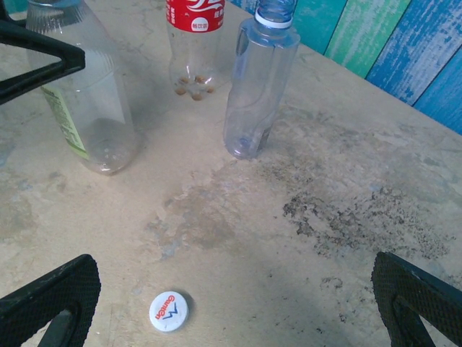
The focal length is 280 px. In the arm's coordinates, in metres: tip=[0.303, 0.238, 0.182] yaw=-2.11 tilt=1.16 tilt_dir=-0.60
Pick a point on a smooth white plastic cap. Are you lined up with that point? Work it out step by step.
Smooth white plastic cap: at (170, 311)
Where the gripper would land if lowered straight down: (206, 342)
Gap right in the picture ≈ -0.032 m
Gap up in the picture ≈ 0.020 m
Picture right, in the arm's axes = (cos(yaw), sin(yaw)) = (cos(-2.11), sin(-2.11)) = (-0.513, -0.858)
Picture up, in the arm's axes = (-sin(yaw), cos(yaw)) = (0.858, -0.513)
Move = gap right × picture right + gap up × picture up = -0.032 × (-0.513, -0.858) + 0.020 × (0.858, -0.513) = (0.034, 0.017) m
New position = tip + move = (0.303, 0.238) + (0.034, 0.017) = (0.337, 0.255) m
Distance to move = √(0.034² + 0.017²) = 0.038 m
Lined up (within 0.02 m)? 0.038 ≥ 0.02, so no
